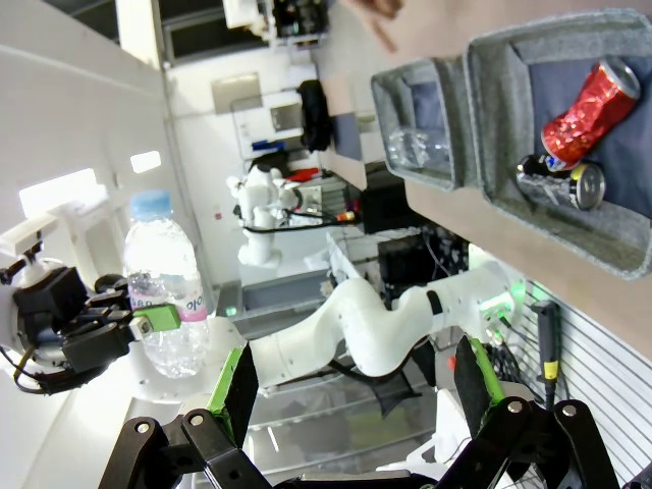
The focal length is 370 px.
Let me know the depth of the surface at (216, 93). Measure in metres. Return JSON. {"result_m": 5.38}
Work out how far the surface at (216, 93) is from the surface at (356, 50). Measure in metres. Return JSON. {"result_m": 2.83}
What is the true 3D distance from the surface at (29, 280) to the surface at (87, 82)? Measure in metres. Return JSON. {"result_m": 3.36}
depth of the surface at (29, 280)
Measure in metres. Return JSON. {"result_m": 0.27}
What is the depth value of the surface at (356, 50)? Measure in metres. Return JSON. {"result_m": 3.45}
